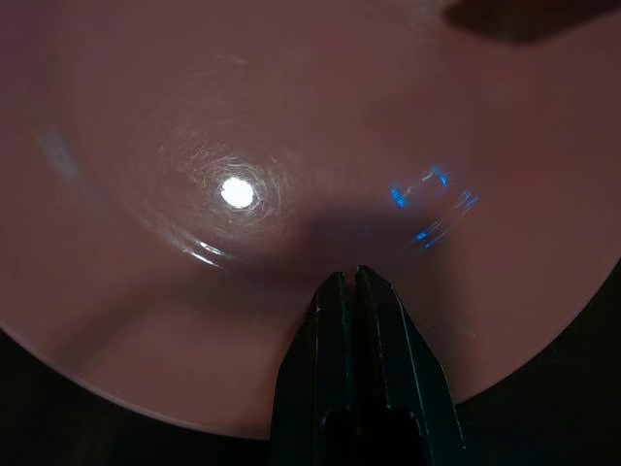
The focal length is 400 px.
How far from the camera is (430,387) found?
0.230ft

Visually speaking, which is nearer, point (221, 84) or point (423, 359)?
point (423, 359)

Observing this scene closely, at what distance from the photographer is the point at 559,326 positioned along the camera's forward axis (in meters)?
0.10

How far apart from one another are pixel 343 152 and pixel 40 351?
8.8 centimetres

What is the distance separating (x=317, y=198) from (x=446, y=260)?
41mm

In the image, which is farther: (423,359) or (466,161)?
(466,161)

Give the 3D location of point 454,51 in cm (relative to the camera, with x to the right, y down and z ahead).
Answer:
(4.0, -5.2, 11.4)

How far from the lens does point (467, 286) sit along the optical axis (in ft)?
0.36

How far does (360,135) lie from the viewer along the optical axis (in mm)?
118

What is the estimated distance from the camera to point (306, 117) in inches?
4.75

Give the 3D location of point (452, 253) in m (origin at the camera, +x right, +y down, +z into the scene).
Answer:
(0.039, 0.006, 0.113)

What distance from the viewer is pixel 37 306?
0.09 m

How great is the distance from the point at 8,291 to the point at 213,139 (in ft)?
0.19

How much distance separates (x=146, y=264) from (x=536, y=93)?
11.8cm

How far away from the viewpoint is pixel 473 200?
11.5cm

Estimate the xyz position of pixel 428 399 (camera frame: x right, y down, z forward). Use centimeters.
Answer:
(1.9, 2.9, 6.8)

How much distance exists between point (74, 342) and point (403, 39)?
119 millimetres

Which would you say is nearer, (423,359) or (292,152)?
(423,359)

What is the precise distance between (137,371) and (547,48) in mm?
142

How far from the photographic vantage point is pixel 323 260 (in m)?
0.12

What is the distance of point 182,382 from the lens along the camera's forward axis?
9.3 cm
